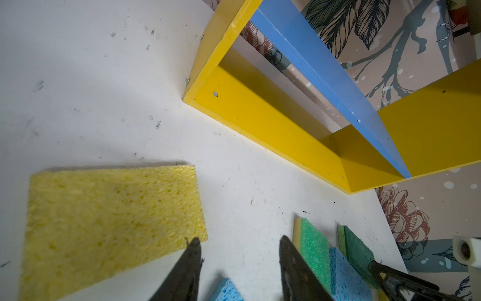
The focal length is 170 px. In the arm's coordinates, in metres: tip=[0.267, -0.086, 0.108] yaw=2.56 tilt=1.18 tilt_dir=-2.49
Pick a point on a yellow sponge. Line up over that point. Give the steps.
Yellow sponge: pixel (107, 220)
Spot straight below the gripper: (171, 255)
Error right in the picture ≈ -0.059 m
Error up in the picture ≈ 0.020 m
Picture right, in the arm's axes = (cos(yaw), sin(yaw)) = (cos(2.56), sin(2.56)) = (-0.836, 0.549)
Picture up, in the arm's axes = (-sin(yaw), cos(yaw)) = (-0.549, -0.836)
Move = error right × picture right + error up × picture up = -0.059 × (-0.836, 0.549) + 0.020 × (-0.549, -0.836) = (0.038, -0.049) m
New position = tip + move = (0.267, -0.086) + (0.038, -0.049) = (0.305, -0.135) m
Length of the move = √(0.038² + (-0.049)²) = 0.062 m
Lined up before the move (within 0.02 m)? 0.062 ≥ 0.02, so no
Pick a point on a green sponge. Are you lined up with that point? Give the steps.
Green sponge: pixel (311, 242)
Spot straight below the gripper: (171, 255)
Error right in the picture ≈ 0.215 m
Error up in the picture ≈ 0.021 m
Picture right, in the arm's axes = (cos(yaw), sin(yaw)) = (cos(2.56), sin(2.56)) = (-0.836, 0.549)
Picture up, in the arm's axes = (-sin(yaw), cos(yaw)) = (-0.549, -0.836)
Move = error right × picture right + error up × picture up = 0.215 × (-0.836, 0.549) + 0.021 × (-0.549, -0.836) = (-0.191, 0.100) m
New position = tip + move = (0.267, -0.086) + (-0.191, 0.100) = (0.076, 0.014) m
Length of the move = √((-0.191)² + 0.100²) = 0.216 m
Lined up (within 0.02 m)? 0.216 ≥ 0.02, so no
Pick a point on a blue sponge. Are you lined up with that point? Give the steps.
Blue sponge: pixel (349, 289)
Spot straight below the gripper: (171, 255)
Error right in the picture ≈ 0.315 m
Error up in the picture ≈ -0.039 m
Picture right, in the arm's axes = (cos(yaw), sin(yaw)) = (cos(2.56), sin(2.56)) = (-0.836, 0.549)
Picture up, in the arm's axes = (-sin(yaw), cos(yaw)) = (-0.549, -0.836)
Move = error right × picture right + error up × picture up = 0.315 × (-0.836, 0.549) + (-0.039) × (-0.549, -0.836) = (-0.242, 0.206) m
New position = tip + move = (0.267, -0.086) + (-0.242, 0.206) = (0.025, 0.120) m
Length of the move = √((-0.242)² + 0.206²) = 0.318 m
Lined up (within 0.02 m)? 0.318 ≥ 0.02, so no
